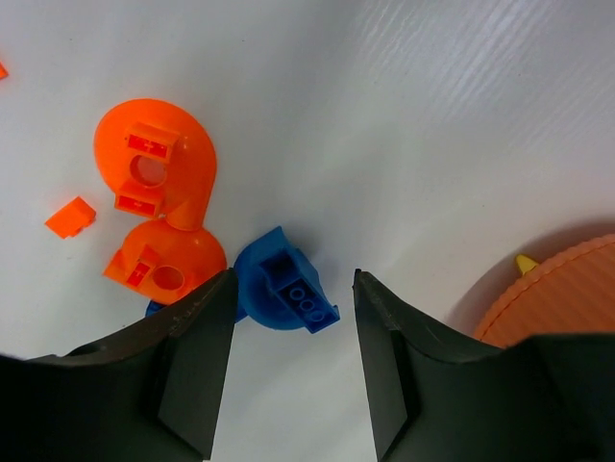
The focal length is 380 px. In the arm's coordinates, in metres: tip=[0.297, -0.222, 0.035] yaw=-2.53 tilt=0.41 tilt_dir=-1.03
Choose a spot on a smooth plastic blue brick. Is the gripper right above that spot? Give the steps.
Smooth plastic blue brick: pixel (282, 297)
Spot straight below the gripper: (294, 276)
Gap right in the picture ≈ -0.004 m
Gap up in the picture ≈ -0.008 m
Picture right, in the arm's axes = (cos(yaw), sin(yaw)) = (cos(-2.53), sin(-2.53)) = (-0.819, -0.574)
Picture up, in the arm's axes = (-sin(yaw), cos(yaw)) = (0.574, -0.819)
Move = gap right × picture right + gap up × picture up = -0.004 × (-0.819, -0.574) + (-0.008) × (0.574, -0.819) = (-0.001, 0.009) m
Goal = tip + move = (0.297, -0.222) + (-0.001, 0.009) = (0.296, -0.213) m
Length of the move = √((-0.001)² + 0.009²) = 0.009 m
Lined up (within 0.02 m)? 0.009 < 0.02, so yes
